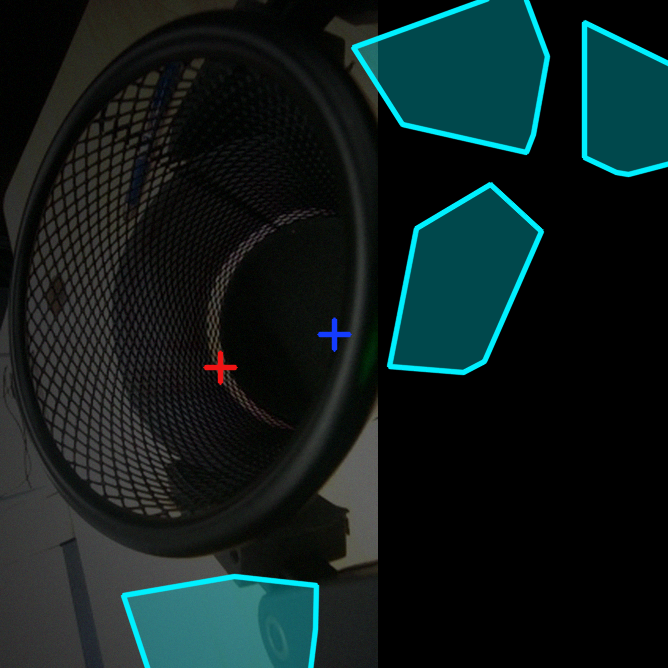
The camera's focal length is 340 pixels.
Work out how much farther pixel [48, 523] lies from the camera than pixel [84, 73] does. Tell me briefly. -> 1.33 m behind.
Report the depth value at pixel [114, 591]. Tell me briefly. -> Approximately 0.32 m.
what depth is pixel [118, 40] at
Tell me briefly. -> 0.34 m or so.
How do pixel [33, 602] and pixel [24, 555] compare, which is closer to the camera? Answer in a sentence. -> I'd say pixel [33, 602].
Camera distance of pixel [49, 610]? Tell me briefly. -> 1.36 m, roughly.
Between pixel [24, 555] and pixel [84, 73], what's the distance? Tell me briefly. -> About 2.28 m.
